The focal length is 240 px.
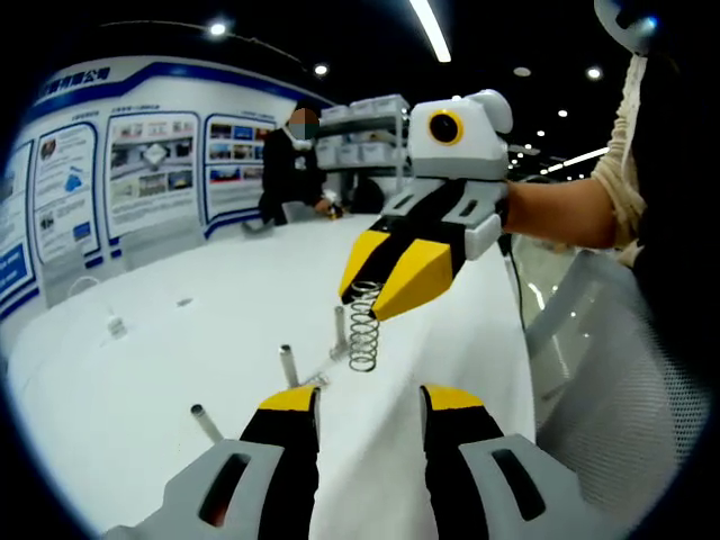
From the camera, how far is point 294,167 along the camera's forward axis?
4.802 feet

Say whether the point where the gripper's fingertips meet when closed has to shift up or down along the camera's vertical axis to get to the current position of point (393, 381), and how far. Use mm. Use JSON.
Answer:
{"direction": "down", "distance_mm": 54}

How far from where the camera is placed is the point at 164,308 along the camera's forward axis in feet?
1.167

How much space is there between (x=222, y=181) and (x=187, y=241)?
1.399 metres

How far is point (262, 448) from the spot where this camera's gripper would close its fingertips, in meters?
0.069

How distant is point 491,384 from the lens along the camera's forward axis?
0.712ft

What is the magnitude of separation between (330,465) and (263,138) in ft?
9.447

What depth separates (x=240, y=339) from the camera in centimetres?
29.8

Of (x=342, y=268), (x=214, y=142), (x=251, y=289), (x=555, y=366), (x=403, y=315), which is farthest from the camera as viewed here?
(x=214, y=142)

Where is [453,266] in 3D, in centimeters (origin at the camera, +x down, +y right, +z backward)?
(-0.5, 4.8, -12.3)

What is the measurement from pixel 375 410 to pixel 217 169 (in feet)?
8.011

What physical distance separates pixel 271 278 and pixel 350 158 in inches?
96.07

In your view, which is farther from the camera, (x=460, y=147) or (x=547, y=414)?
(x=547, y=414)

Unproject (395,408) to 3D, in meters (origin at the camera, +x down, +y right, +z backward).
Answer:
(0.126, 0.030, -0.201)

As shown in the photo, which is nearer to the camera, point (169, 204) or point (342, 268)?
point (342, 268)

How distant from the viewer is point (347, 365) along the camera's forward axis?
26.2 centimetres

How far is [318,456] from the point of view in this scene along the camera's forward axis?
15.0cm

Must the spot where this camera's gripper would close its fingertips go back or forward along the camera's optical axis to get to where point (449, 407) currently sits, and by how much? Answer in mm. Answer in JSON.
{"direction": "back", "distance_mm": 35}

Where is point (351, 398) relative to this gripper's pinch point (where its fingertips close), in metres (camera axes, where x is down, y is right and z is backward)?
(0.063, -0.016, -0.098)

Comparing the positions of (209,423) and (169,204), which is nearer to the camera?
(209,423)

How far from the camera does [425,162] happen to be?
0.169 m

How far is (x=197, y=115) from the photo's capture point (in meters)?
1.408

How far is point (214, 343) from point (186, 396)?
10.5 centimetres

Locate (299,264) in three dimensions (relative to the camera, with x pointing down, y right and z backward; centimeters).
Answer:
(-2.9, -17.2, -62.0)

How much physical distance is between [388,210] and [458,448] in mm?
144

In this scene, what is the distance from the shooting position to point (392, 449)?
0.157 meters

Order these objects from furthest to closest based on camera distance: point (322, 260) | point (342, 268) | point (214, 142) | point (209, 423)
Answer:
1. point (214, 142)
2. point (322, 260)
3. point (342, 268)
4. point (209, 423)
